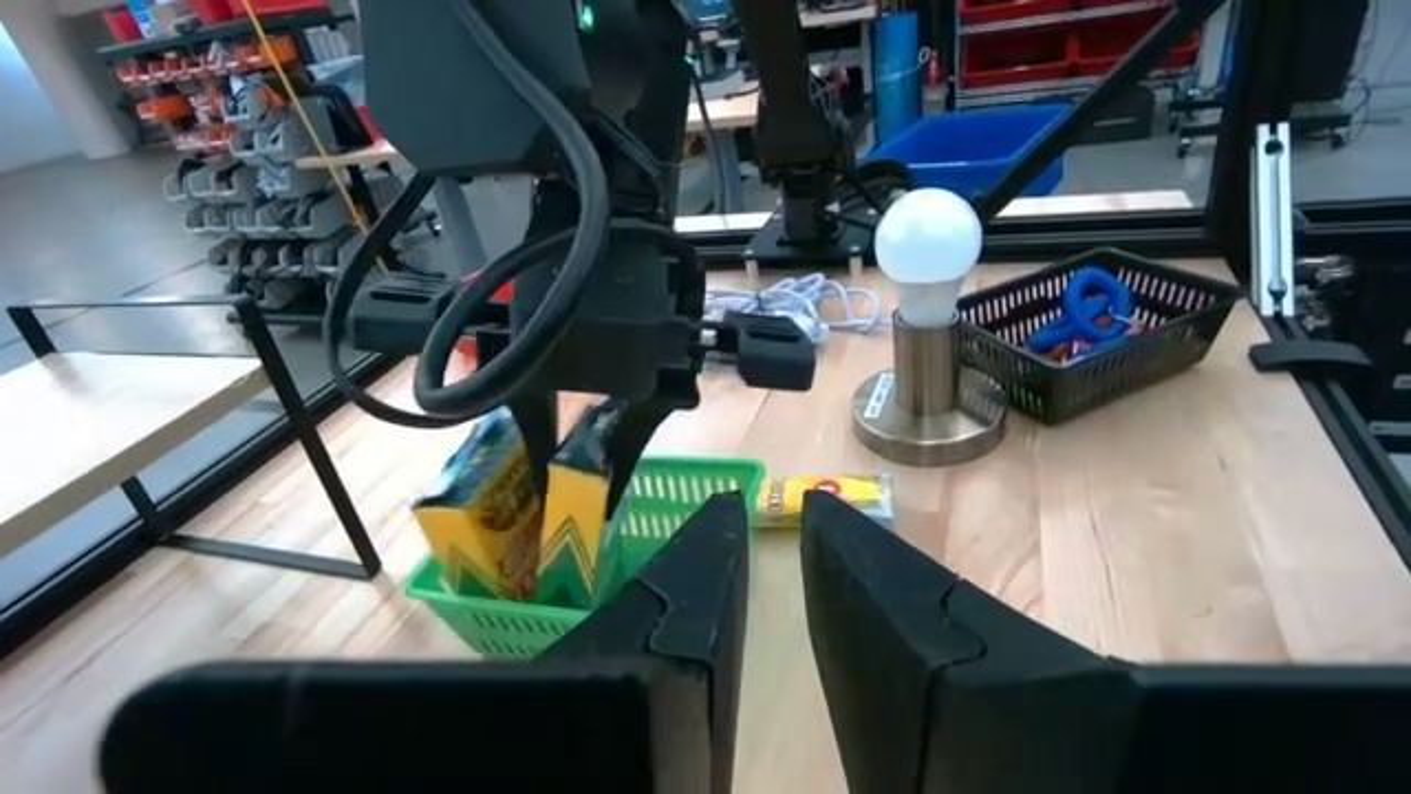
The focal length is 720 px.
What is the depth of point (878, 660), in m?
0.07
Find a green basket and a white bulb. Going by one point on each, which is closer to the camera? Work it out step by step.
Green basket: at (508, 629), depth ≈ 32.3 cm
White bulb: at (929, 230), depth ≈ 39.1 cm
Compare the depths: 32.3 < 39.1
Closer: green basket
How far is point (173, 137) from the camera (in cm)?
308.5
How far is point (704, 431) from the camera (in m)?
0.51
